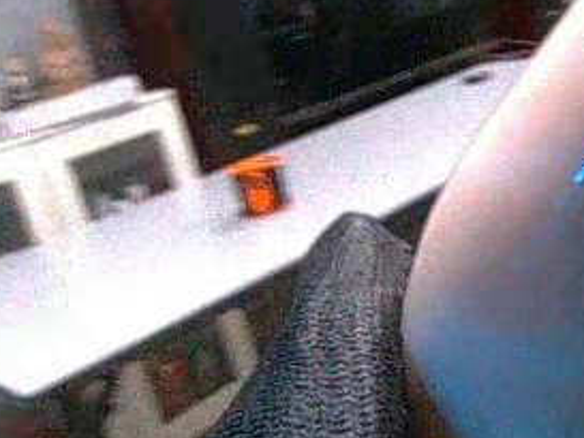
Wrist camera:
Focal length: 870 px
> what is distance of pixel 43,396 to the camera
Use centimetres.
Roughly 90.5 centimetres from the viewpoint.
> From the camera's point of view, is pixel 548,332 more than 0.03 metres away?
Yes.
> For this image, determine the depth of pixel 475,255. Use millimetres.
66 millimetres.
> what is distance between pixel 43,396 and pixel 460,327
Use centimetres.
About 89.1 centimetres apart.
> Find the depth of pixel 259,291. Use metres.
1.009 metres, roughly.
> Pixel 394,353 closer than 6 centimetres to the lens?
No.
